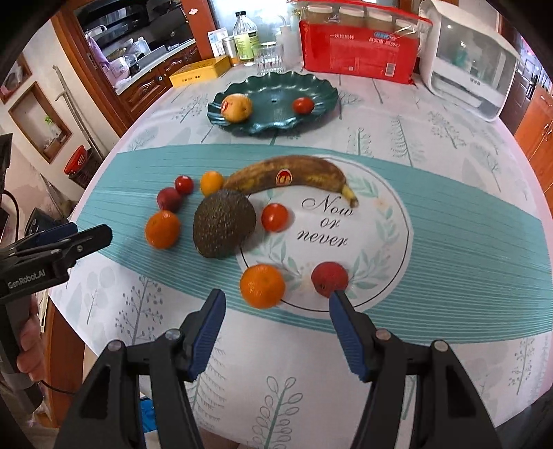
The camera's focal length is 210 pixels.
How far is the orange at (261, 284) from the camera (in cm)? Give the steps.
Real size ≈ 3.9 cm
Edges: (254, 265), (270, 307)
Size in the image = sqrt((270 - 254)^2 + (307 - 265)^2) = 45 px
Distance from the camera = focal length * real size / size in the image = 210 * 3.9 / 45 = 18.2 cm
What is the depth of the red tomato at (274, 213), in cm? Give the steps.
Real size ≈ 3.0 cm
Edges: (273, 232), (276, 203)
Size in the image = sqrt((276 - 273)^2 + (232 - 203)^2) = 29 px
Distance from the camera = focal length * real size / size in the image = 210 * 3.0 / 29 = 21.7 cm
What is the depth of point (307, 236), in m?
0.222
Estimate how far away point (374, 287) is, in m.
0.189
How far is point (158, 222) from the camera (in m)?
0.214
